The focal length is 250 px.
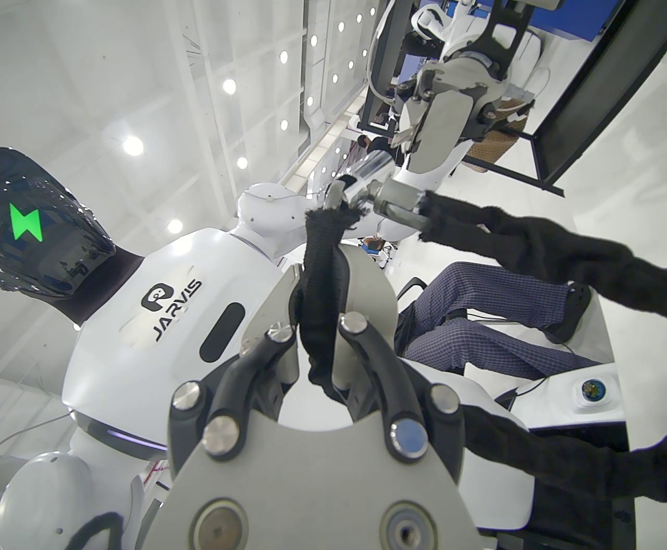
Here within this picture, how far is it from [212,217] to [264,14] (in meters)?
3.801

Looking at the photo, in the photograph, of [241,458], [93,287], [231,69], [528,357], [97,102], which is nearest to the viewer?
[241,458]

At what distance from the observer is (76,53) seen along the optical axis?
240.0cm

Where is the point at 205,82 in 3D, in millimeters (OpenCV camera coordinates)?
(-1846, -2982, 3861)

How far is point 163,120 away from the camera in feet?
11.579

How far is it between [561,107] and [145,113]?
439.3 cm

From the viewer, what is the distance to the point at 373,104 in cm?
86.9

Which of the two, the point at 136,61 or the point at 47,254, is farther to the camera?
the point at 136,61

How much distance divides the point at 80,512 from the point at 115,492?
0.148 feet

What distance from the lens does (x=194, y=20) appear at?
3.271 meters

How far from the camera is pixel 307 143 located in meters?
7.151

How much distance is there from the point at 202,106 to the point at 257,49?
5.161 ft

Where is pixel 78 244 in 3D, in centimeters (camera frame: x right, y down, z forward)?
(-33.6, -3.3, 33.6)

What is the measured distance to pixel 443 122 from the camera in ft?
0.545

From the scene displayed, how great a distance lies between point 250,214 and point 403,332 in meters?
0.998

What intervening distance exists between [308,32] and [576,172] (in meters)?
7.156

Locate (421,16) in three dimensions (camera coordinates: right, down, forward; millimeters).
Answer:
(885, -2191, 1988)

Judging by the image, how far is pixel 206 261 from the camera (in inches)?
11.90

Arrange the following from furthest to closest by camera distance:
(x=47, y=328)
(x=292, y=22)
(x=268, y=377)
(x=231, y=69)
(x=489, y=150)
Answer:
(x=292, y=22) > (x=231, y=69) > (x=47, y=328) > (x=489, y=150) > (x=268, y=377)

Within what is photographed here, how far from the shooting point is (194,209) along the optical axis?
4.558 metres

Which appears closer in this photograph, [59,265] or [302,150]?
[59,265]

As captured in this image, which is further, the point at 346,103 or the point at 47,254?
the point at 346,103

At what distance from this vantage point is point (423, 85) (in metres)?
0.190
